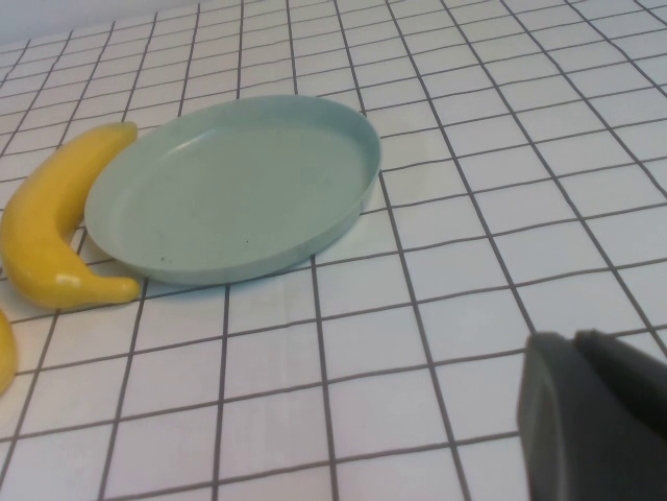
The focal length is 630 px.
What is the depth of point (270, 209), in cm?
39.7
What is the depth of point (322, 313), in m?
0.325
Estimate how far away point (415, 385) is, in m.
0.282
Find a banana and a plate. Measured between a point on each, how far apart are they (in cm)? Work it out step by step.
Banana: at (43, 214), depth ≈ 38.2 cm
Plate: at (240, 188), depth ≈ 42.0 cm
Offset in the image plane ≈ 11.4 cm
Depth offset = 42.0 − 38.2 = 3.8 cm
Distance = √(offset in the image plane² + depth offset²) = √(11.4² + 3.8²) = 12.0 cm
